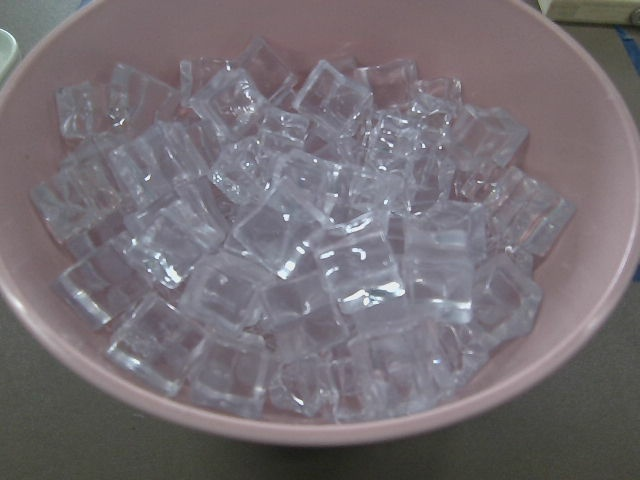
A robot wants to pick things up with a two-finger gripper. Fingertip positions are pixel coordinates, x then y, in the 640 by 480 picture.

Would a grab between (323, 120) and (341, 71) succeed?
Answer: Yes

